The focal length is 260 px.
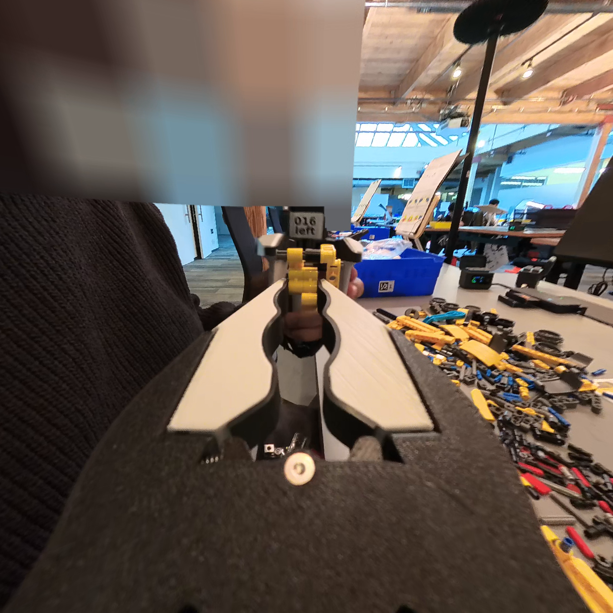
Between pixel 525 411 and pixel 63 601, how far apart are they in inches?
14.49

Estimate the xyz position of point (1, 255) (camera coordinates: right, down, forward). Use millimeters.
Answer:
(-169, -28, 142)

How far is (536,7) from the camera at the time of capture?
4.097ft

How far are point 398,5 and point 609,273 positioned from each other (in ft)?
13.047

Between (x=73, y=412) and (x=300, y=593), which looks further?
(x=73, y=412)

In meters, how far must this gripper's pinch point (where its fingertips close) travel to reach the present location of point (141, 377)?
0.171

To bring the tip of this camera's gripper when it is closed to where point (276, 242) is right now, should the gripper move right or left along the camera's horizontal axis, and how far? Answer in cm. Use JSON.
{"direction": "left", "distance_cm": 2.0}

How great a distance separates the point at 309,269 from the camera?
0.450 feet

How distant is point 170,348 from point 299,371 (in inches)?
8.57

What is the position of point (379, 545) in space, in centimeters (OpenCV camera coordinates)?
(1.2, 3.9, 4.2)

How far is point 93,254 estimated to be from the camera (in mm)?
200

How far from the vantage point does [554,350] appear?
0.393m

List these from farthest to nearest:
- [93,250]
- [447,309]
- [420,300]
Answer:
[420,300] > [447,309] > [93,250]

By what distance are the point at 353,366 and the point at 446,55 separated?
6.100m

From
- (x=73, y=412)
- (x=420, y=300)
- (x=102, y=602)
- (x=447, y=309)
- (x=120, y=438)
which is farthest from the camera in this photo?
(x=420, y=300)

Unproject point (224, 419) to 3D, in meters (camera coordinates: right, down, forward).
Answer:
(-0.021, 0.029, 0.065)

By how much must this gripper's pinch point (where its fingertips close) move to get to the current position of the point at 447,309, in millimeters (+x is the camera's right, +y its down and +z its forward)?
(306, 22, 407)

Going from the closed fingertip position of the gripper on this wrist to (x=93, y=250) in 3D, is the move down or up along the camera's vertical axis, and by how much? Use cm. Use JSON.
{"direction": "up", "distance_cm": 2.9}

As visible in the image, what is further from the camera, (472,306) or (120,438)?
(472,306)

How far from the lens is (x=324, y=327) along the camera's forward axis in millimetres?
109

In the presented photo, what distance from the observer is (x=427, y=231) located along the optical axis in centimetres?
428.9

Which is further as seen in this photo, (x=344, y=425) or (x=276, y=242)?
(x=276, y=242)

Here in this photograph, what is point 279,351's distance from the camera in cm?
46.1

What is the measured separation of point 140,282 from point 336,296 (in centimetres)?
19.9

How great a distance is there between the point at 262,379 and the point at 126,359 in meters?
0.187

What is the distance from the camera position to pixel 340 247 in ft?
0.599

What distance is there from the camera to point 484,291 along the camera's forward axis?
0.726m
